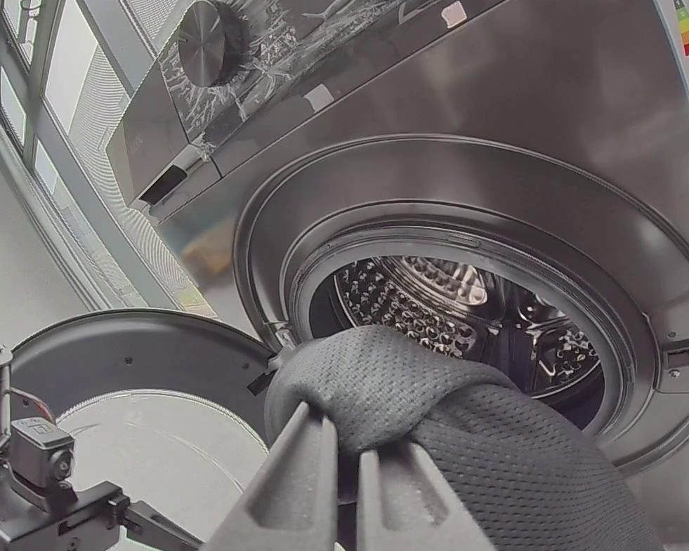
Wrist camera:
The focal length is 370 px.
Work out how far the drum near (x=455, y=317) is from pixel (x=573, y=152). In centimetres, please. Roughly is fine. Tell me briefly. The actual distance between the drum near (x=455, y=317) and pixel (x=573, y=152) is close to 51 centimetres.
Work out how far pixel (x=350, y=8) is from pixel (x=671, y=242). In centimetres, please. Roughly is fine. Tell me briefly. The actual distance between pixel (x=350, y=8) and pixel (x=671, y=242) is close to 21 centimetres.
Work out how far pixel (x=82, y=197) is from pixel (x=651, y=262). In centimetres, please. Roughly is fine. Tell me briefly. The actual distance between pixel (x=82, y=197) and pixel (x=651, y=262) is close to 289 centimetres.
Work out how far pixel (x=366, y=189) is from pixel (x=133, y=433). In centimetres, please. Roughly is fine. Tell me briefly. The actual distance between pixel (x=366, y=189) and pixel (x=133, y=433) is close to 35 centimetres.
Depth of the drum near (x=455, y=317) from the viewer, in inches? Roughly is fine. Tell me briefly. Relative to the camera, the drum near (x=455, y=317) sits at a depth of 25 inches.
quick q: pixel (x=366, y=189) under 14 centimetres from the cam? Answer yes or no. No
